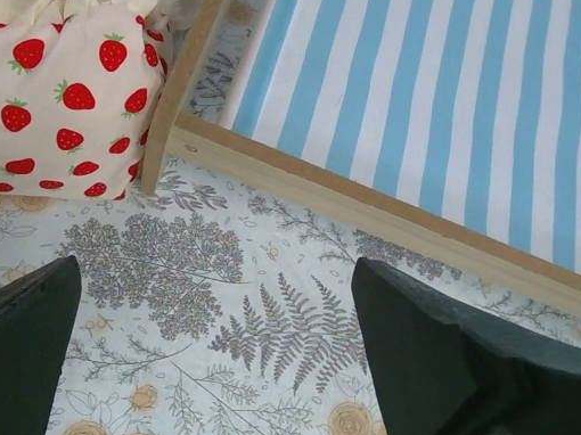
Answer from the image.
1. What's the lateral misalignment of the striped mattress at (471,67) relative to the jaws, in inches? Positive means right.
+8.5
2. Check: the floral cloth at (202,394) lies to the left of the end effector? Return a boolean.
True
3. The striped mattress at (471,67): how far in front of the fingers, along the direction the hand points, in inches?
11.2
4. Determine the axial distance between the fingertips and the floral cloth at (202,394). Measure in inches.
2.2
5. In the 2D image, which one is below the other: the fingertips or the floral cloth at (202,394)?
The floral cloth at (202,394)
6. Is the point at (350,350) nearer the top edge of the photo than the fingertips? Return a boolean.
False
